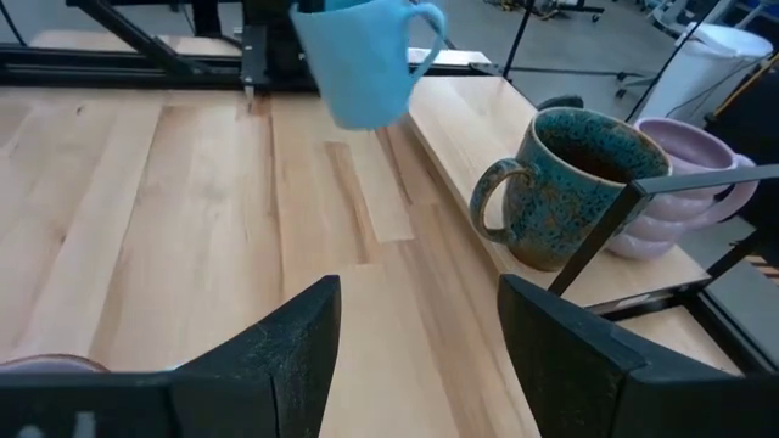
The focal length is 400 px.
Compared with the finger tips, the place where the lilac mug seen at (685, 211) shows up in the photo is higher.
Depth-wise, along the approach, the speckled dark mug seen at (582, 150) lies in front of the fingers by 23.6 cm.
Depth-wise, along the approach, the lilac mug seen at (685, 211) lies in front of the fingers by 20.4 cm.
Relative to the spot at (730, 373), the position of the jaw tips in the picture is higher.
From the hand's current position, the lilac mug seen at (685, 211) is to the right.
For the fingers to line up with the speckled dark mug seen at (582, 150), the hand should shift 15.4 cm right.
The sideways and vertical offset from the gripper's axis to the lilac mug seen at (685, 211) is 23.2 cm right and 4.8 cm down.
